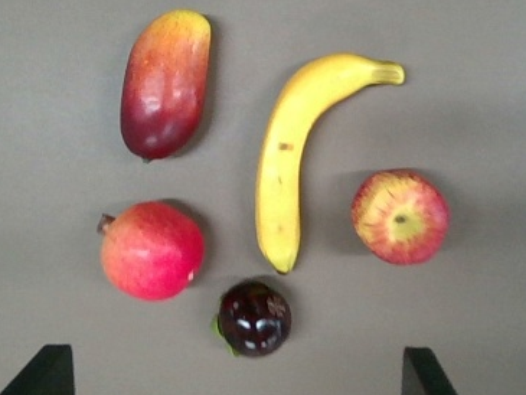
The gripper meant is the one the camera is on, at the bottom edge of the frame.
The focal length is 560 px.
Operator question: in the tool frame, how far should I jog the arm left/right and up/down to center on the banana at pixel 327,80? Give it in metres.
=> It's 0.052 m to the right and 0.104 m up.
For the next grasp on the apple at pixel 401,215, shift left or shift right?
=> That's right.
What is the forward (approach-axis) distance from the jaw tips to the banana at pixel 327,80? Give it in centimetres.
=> 27.7 cm forward.
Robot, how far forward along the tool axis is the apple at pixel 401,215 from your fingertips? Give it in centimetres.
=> 24.1 cm along the approach axis.
